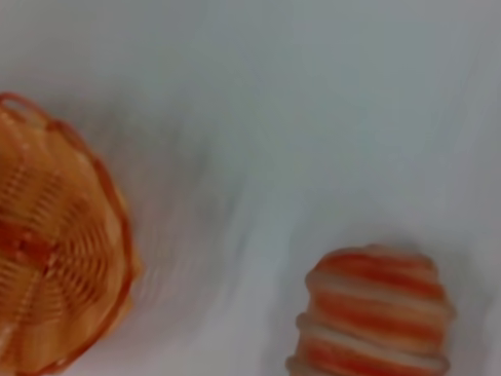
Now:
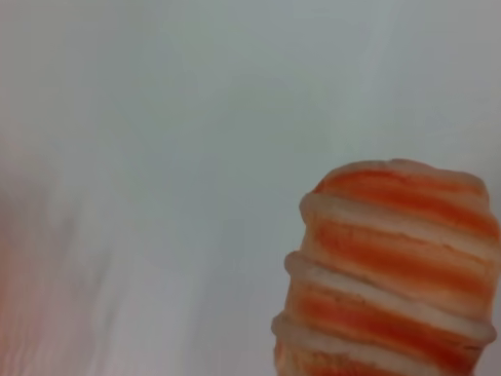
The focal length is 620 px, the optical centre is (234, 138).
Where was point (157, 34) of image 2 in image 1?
out of view
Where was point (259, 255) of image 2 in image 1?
[386, 194]
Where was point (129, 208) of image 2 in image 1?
[258, 144]
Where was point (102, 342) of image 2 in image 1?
[233, 266]
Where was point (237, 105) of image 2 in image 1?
[366, 47]
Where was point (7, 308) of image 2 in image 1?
[145, 231]
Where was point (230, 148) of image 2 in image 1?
[358, 89]
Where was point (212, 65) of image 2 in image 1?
[341, 6]
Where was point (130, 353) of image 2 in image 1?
[260, 278]
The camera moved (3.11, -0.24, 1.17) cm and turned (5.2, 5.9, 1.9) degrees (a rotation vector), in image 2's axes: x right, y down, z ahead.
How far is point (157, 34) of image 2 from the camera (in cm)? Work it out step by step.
Match in image 1: out of view, so can't triangulate
Depth by eye: about 33.2 cm
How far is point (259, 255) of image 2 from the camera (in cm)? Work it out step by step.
Match in image 1: (386, 194)
Lens distortion: small
Without the rotation = (386, 194) rotated by (-5.2, -5.9, -1.9) degrees = (324, 246)
Parallax in x = 324 - 259 = 65 px
Pixels from centre = 324 - 234 = 90 px
Depth = (focal length * move right - pixels from centre * move ahead) / parallax = (620 * 3.11 - 90 * 1.17) / 65 = (1928.2 - 105.3) / 65 = 1822.9 / 65 = 28.0 cm
